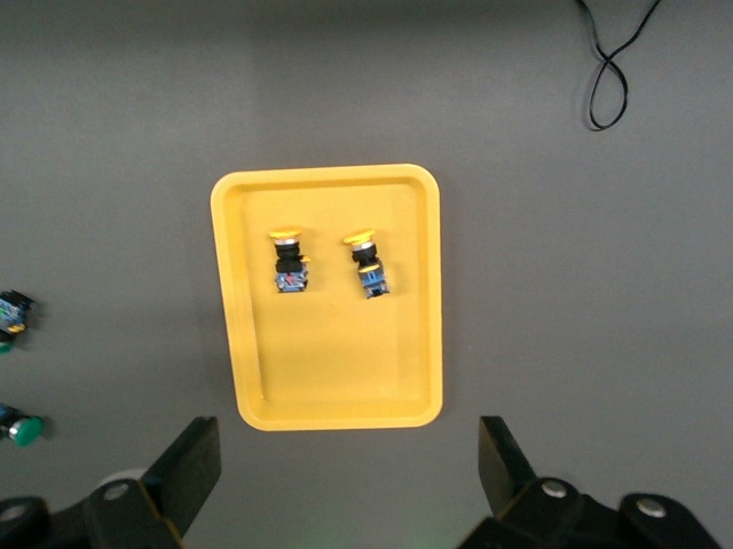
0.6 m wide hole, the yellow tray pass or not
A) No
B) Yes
B)
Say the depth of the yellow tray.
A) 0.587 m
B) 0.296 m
A)
